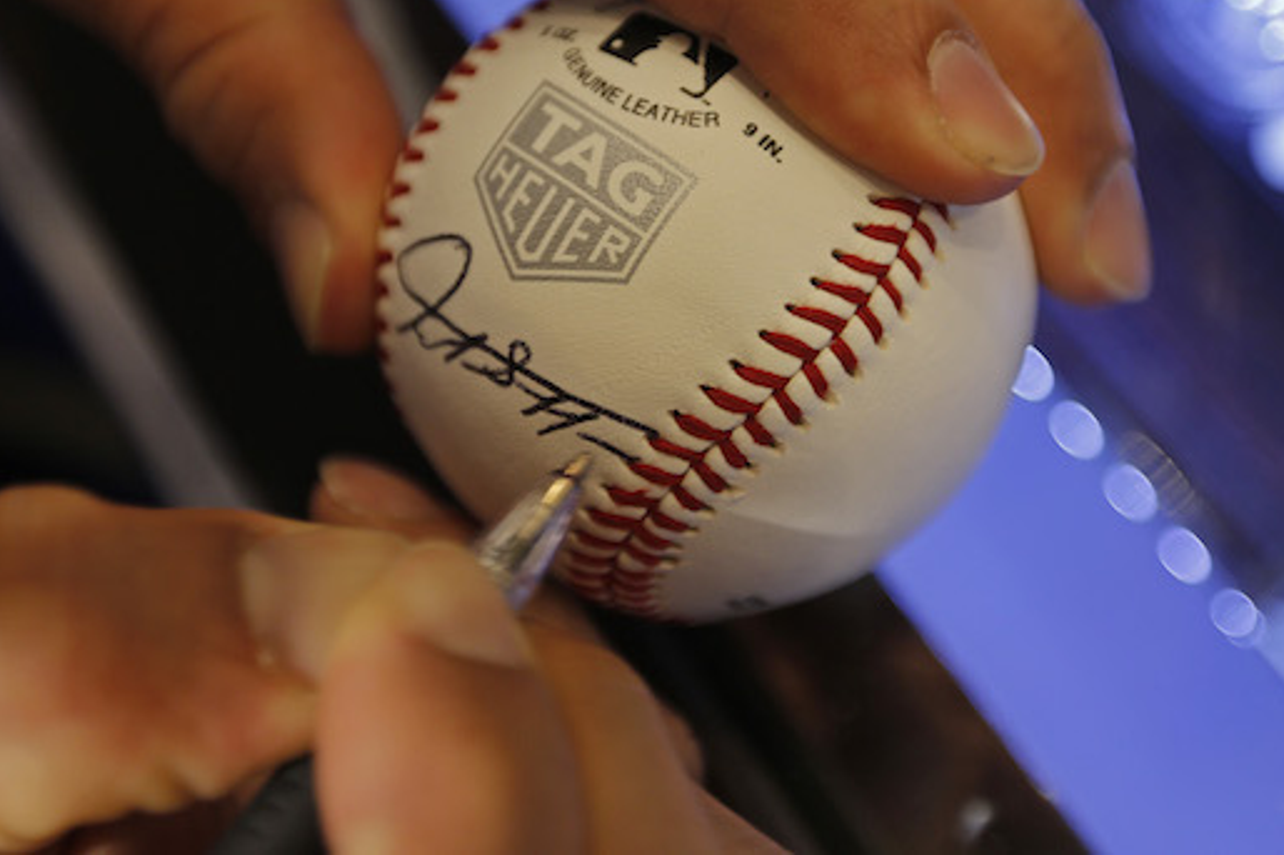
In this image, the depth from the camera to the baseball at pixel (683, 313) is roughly 224 mm.
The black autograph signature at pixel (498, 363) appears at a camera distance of 231 mm.
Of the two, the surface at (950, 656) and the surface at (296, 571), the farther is the surface at (950, 656).
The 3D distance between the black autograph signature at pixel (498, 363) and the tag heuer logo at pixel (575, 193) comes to 21 mm.
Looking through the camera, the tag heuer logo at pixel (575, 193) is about 228 mm away.
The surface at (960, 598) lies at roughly 292 mm from the camera.
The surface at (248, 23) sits 269 mm from the camera.
